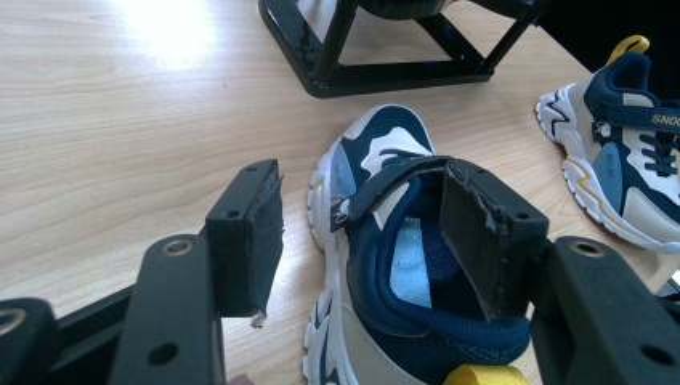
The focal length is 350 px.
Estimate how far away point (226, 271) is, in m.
0.080
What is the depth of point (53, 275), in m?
0.170
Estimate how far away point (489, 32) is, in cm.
53.6
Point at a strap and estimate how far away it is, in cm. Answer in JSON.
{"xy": [350, 209], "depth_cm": 17.3}
